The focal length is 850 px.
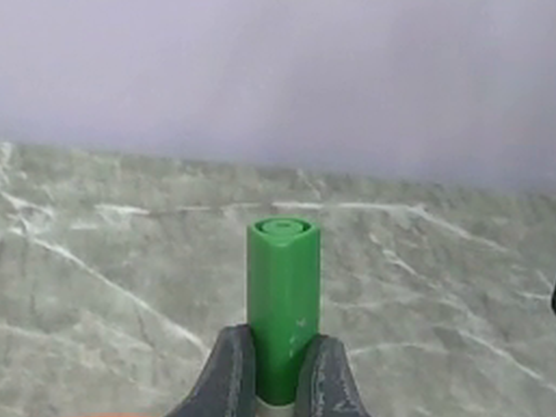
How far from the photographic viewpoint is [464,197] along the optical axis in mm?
581

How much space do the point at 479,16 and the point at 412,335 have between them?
0.215 m

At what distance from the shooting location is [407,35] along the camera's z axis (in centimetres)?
55.0

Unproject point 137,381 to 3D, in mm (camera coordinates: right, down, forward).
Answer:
(-70, 87, 426)

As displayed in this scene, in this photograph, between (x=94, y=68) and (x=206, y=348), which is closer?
(x=206, y=348)

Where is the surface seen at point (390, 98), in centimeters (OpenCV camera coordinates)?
(7.7, -7.4, 57.7)

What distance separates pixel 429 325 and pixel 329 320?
0.190ft

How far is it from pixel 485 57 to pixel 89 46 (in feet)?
0.846

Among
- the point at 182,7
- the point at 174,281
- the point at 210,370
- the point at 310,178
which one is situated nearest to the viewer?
the point at 210,370

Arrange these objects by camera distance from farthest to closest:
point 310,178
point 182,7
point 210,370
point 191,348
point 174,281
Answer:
1. point 310,178
2. point 182,7
3. point 174,281
4. point 191,348
5. point 210,370

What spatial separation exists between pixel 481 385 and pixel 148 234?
0.213 metres

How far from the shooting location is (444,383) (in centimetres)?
44.7

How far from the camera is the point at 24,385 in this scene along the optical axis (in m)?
0.416

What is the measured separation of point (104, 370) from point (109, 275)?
0.069 m

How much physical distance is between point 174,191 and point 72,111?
97mm

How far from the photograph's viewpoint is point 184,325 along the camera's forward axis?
45.8 centimetres

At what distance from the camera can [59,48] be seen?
557 millimetres

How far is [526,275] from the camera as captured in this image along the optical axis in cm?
52.4

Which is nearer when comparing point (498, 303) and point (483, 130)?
point (498, 303)

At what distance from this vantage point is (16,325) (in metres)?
0.445

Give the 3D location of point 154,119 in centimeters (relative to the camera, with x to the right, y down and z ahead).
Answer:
(-8.3, -6.0, 58.7)

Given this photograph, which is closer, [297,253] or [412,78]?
[297,253]

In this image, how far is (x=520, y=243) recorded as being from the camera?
54.9 centimetres
